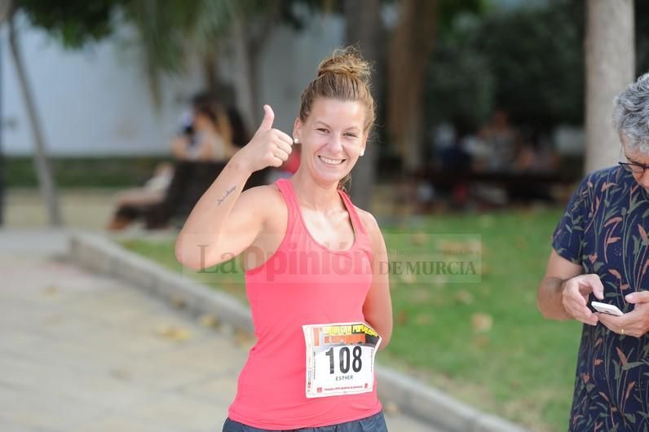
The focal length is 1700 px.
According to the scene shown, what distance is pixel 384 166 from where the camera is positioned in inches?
1738

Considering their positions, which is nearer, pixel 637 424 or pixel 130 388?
pixel 637 424

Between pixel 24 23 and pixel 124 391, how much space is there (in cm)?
1915

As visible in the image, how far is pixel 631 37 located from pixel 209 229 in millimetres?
4267

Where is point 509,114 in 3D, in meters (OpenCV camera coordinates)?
(4.74, -2.60, 43.53)

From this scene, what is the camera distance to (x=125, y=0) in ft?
76.0

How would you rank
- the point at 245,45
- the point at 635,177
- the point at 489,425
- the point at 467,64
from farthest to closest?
the point at 467,64, the point at 245,45, the point at 489,425, the point at 635,177

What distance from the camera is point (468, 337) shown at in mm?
11469

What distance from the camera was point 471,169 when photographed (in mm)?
30406

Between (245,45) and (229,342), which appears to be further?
(245,45)

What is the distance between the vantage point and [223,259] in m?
4.82

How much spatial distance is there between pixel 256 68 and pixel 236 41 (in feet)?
40.9

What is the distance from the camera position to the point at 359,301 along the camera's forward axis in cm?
500

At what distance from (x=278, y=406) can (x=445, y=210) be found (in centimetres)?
2336

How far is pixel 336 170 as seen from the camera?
16.2 ft

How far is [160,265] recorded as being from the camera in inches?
585

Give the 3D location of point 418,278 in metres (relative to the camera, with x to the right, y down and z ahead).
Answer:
(0.78, 0.52, 14.12)

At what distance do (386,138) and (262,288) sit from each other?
115ft

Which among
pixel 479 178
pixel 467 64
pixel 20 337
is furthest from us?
pixel 467 64

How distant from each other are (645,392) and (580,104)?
1431 inches

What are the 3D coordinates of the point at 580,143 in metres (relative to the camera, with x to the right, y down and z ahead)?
(7.29, -2.05, 48.25)

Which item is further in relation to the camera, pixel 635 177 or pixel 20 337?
pixel 20 337

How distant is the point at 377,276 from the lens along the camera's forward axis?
5.29m
